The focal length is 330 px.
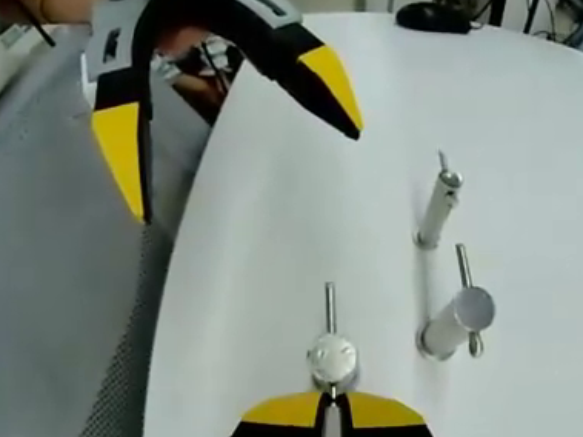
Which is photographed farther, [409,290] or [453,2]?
[453,2]

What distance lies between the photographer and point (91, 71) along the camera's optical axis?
0.114 m

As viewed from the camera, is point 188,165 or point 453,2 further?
point 453,2

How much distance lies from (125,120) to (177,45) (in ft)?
0.297

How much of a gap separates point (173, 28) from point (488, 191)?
245 mm

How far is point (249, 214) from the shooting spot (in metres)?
0.236

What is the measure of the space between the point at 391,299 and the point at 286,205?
99 mm

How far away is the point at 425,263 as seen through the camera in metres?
0.194

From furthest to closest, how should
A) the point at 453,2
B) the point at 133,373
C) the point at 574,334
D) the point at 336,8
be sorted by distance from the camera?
1. the point at 336,8
2. the point at 453,2
3. the point at 133,373
4. the point at 574,334

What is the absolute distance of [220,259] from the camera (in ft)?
0.716

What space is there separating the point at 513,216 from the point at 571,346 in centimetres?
10.7

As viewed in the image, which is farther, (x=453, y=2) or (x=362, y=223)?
(x=453, y=2)

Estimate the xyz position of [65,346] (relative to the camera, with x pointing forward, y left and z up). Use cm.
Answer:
(19.5, 18.0, -9.3)

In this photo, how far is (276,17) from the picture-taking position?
0.145m

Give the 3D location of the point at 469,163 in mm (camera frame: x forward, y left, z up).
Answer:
(235, -143, 47)

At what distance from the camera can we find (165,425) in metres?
0.159

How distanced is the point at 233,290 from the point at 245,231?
0.044 meters

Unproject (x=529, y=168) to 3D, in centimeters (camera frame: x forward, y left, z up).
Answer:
(22.5, -20.3, 4.9)

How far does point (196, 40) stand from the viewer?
0.178 meters

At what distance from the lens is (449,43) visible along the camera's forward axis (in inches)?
13.92

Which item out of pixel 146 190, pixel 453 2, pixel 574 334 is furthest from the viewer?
pixel 453 2

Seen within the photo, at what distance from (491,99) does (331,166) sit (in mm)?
199

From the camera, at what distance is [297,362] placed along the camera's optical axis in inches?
6.79
